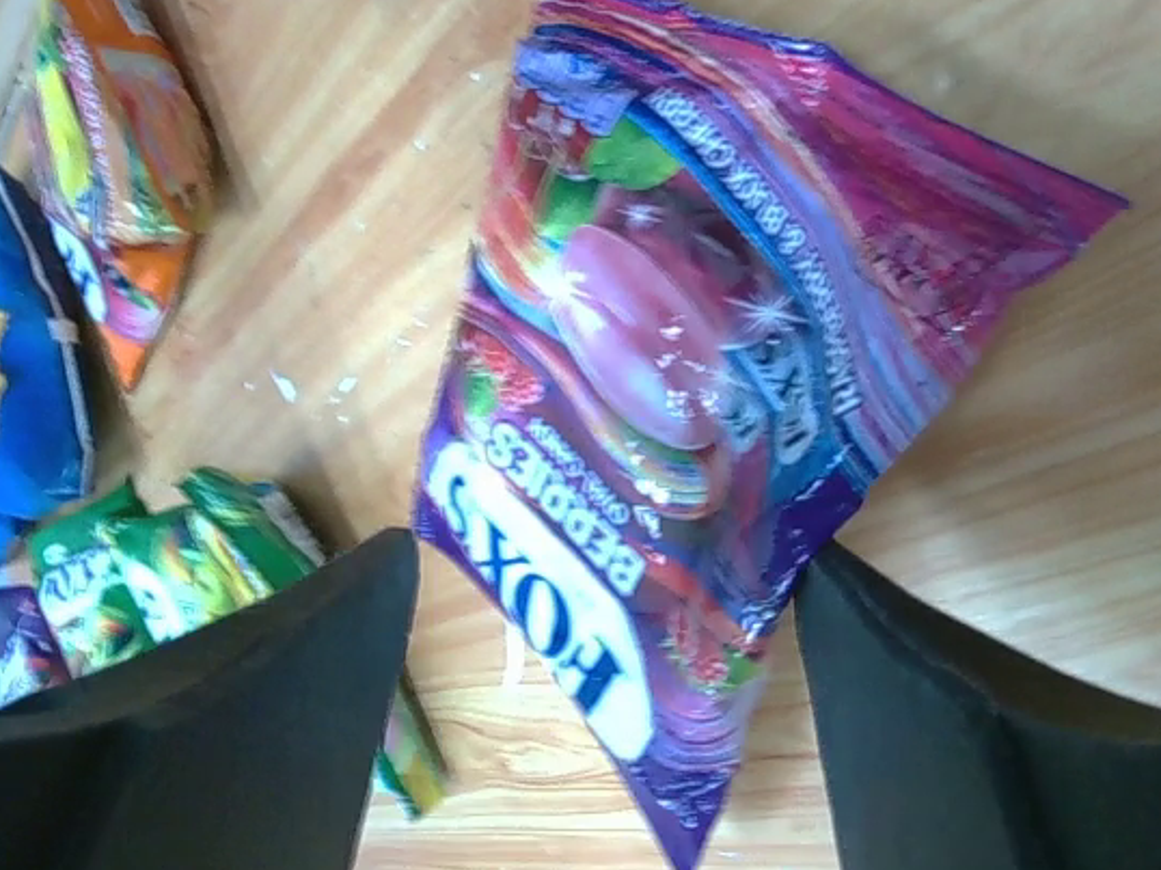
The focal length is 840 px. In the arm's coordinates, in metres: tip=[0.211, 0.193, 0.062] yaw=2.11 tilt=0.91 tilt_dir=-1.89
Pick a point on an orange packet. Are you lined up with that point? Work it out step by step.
Orange packet: at (128, 152)
Where the gripper would land, going straight down: (654, 535)
Gap right in the picture ≈ -0.236 m
Gap up in the picture ≈ 0.087 m
Picture right, in the arm's axes = (cos(yaw), sin(yaw)) = (cos(2.11), sin(2.11)) = (-0.513, 0.858)
Picture up, in the arm's axes = (-sin(yaw), cos(yaw)) = (-0.858, -0.513)
Move = gap right × picture right + gap up × picture up = -0.236 × (-0.513, 0.858) + 0.087 × (-0.858, -0.513) = (0.046, -0.247) m
Goal = tip + move = (0.211, 0.193) + (0.046, -0.247) = (0.257, -0.054) m
Length of the move = √(0.046² + (-0.247)²) = 0.251 m
Lined up (within 0.02 m)? 0.251 ≥ 0.02, so no
